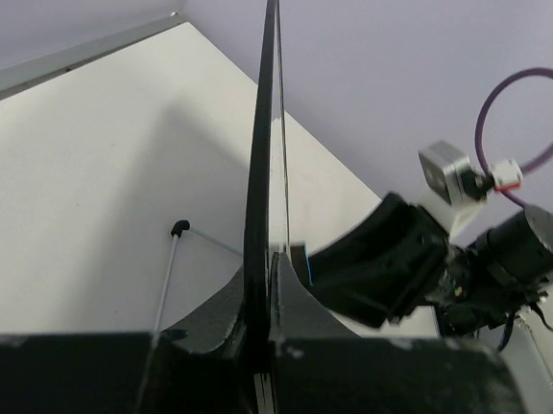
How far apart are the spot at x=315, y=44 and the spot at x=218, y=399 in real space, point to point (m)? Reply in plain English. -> Straight-line distance, the spot at x=315, y=44 to the spot at x=218, y=399: 0.816 m.
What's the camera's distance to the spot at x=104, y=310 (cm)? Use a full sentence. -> Looking through the camera, the spot at x=104, y=310 is about 29.5 cm away.
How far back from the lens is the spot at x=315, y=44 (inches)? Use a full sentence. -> Relative to the camera, the spot at x=315, y=44 sits at a depth of 30.7 in.
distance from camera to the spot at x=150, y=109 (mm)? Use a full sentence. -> Looking through the camera, the spot at x=150, y=109 is about 490 mm away.
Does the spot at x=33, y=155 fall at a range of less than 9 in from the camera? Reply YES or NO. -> NO
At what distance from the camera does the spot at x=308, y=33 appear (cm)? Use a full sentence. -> The z-distance from the camera to the spot at x=308, y=33 is 77.2 cm.
